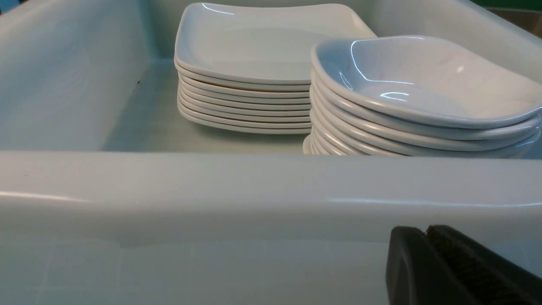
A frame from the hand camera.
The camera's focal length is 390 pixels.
What's the depth to the point at <57, 147>? In inches, please.
13 inches
How far do you reckon the point at <149, 47> is from the point at <243, 162>? In inches, please.
19 inches
Estimate the distance from the camera to the point at <229, 261>. In inches, please.
5 inches
What is the Euclidean distance between the point at <229, 261> and the point at <374, 108>? In inches, please.
4 inches
What's the depth to the point at <451, 236>? In inches, please.
4 inches
Which of these two is further from the camera: the point at <374, 108>, the point at <243, 162>?
The point at <374, 108>
Could you estimate how far the point at <149, 47> is from the camera? In inches, please.
23 inches
What's the depth to the point at <28, 291>? In inches, please.
6 inches
